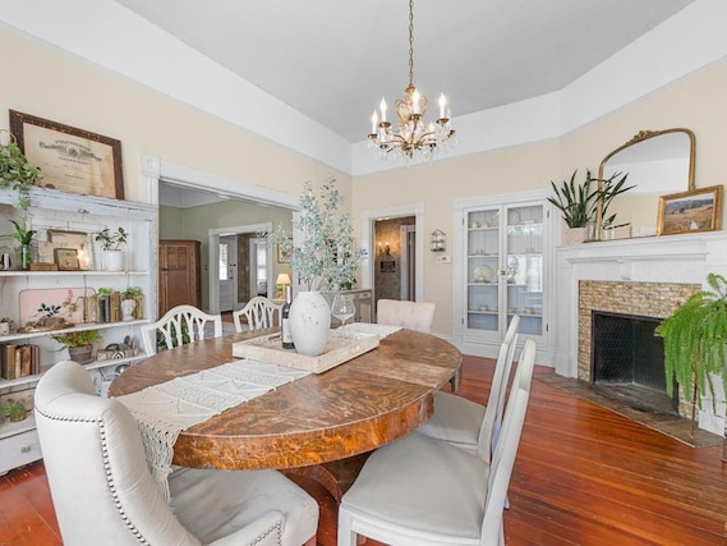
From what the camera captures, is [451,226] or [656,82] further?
[451,226]

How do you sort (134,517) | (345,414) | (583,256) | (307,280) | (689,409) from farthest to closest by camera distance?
(583,256) → (689,409) → (307,280) → (345,414) → (134,517)

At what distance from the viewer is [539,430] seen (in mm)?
2505

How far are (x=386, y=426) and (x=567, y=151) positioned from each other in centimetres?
411

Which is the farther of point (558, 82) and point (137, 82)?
point (558, 82)

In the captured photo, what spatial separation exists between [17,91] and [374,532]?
317cm

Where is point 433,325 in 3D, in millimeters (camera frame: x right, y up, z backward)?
(1018, -764, -4983)

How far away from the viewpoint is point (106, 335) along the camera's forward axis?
256 cm

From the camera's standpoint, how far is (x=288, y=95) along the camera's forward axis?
3.98 meters

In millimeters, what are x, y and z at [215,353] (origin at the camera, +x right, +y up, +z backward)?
(-730, -396, -1672)

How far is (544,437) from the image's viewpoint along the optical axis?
2.39 meters

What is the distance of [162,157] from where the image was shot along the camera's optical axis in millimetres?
2959

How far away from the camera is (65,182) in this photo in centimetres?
232

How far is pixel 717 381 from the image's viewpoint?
8.10ft

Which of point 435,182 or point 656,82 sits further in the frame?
point 435,182

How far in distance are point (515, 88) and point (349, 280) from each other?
3.60 m

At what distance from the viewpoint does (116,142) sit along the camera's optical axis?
8.61 feet

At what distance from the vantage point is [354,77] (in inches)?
143

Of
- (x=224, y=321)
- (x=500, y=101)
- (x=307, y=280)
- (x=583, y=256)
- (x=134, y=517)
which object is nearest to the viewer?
(x=134, y=517)

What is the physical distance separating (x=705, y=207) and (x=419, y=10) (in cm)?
267

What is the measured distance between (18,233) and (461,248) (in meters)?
4.33

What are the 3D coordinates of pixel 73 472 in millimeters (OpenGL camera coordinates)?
(-561, -385, -654)

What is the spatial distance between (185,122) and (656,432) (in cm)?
455
